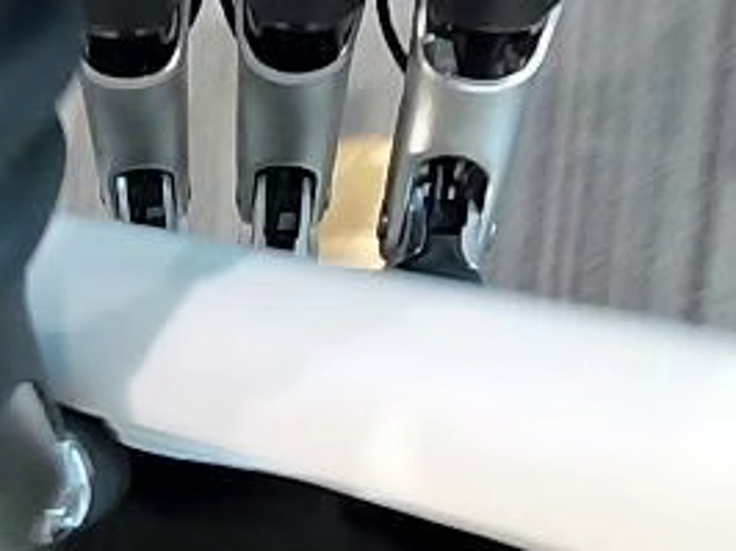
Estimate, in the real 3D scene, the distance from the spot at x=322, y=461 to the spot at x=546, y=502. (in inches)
approx. 1.0 inches
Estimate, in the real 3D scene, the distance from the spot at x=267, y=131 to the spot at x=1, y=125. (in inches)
approx. 3.7 inches
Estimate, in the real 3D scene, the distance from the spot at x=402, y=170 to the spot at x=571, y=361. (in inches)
approx. 2.2 inches
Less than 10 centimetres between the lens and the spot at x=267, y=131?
no
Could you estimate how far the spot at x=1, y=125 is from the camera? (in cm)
approx. 5.8 centimetres
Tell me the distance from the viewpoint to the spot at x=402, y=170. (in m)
approx. 0.143 metres
